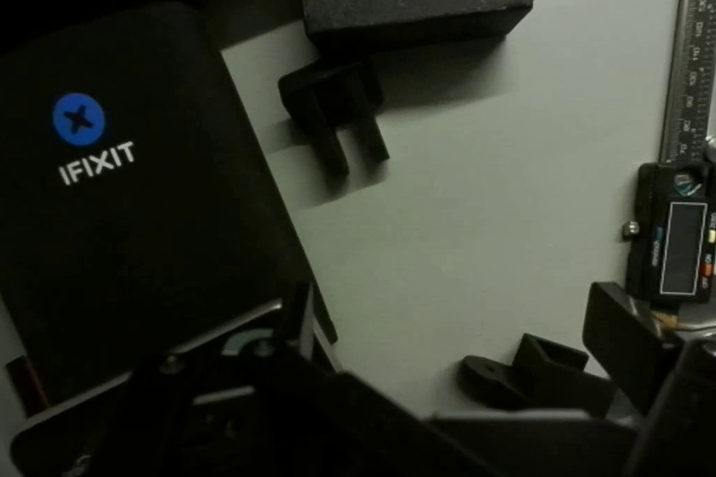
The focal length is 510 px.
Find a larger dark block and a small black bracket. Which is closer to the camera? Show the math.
Larger dark block: at (371, 11), depth ≈ 18.8 cm
Small black bracket: at (332, 93), depth ≈ 21.8 cm
Depths: 18.8 < 21.8
Closer to the camera: larger dark block
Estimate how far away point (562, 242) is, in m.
0.24
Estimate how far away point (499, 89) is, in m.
0.23
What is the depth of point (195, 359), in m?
0.11
